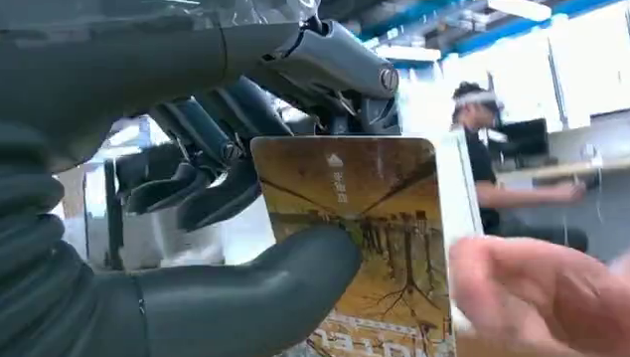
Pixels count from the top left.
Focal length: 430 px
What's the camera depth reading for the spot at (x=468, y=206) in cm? around 45.5 centimetres
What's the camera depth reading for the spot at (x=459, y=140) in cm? around 45.6 centimetres
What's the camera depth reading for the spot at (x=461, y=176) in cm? around 45.4 centimetres
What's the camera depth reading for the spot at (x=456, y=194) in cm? around 44.9 centimetres
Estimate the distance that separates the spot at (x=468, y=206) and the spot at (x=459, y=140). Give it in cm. around 7.3 centimetres
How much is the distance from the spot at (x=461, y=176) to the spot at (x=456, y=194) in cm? around 2.1 centimetres
